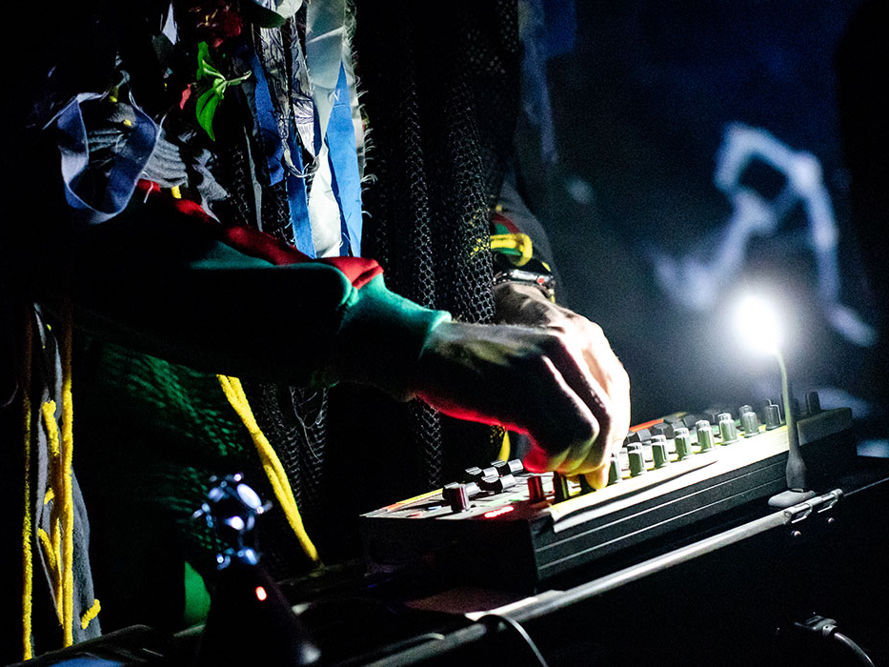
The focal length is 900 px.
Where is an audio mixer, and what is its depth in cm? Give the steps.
Location: (616, 513)
Edge pixels: (369, 556), (849, 433)
Span in pixels = √((849 − 369)² + (556 − 433)²) = 496 px
Real span ≈ 33.0 cm
Distance = focal length × real span ÷ span in pixels = 900 × 33.0 ÷ 496 = 59.9 cm
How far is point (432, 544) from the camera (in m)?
0.586
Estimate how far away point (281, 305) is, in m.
0.565
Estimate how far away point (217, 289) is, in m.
0.582
